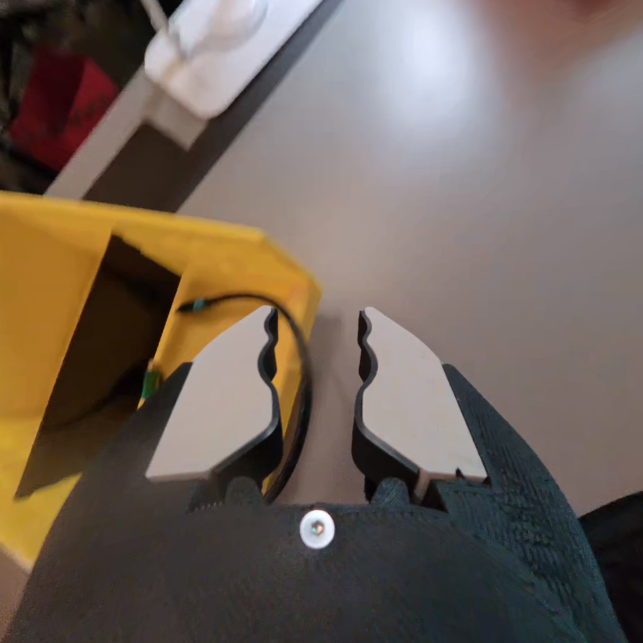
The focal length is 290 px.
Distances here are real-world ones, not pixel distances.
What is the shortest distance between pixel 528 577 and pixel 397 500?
0.070 feet

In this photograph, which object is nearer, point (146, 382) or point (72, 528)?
point (72, 528)

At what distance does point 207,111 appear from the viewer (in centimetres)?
32.5

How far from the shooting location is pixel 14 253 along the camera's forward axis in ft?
0.878

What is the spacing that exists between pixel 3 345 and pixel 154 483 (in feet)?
1.111

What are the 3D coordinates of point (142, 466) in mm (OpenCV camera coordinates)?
(-39, 32, 62)

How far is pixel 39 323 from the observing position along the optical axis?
0.961ft

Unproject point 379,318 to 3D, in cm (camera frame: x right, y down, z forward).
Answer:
(2.3, -0.1, 11.8)

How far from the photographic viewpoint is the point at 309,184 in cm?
27.6

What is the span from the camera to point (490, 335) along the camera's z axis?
20.9cm

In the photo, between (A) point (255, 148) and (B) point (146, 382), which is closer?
(B) point (146, 382)

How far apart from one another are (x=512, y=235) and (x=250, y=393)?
22.8 centimetres

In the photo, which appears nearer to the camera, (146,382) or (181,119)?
(146,382)

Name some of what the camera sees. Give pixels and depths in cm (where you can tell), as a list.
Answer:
- green-banded plug [198,305]: 25.5 cm
- black hdmi cable [303,359]
- yellow bin [29,284]: 28.1 cm

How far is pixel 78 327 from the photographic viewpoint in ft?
0.673

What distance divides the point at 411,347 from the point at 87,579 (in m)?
0.094

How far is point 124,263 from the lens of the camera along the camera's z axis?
0.742 ft

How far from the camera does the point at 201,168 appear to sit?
31.7 centimetres
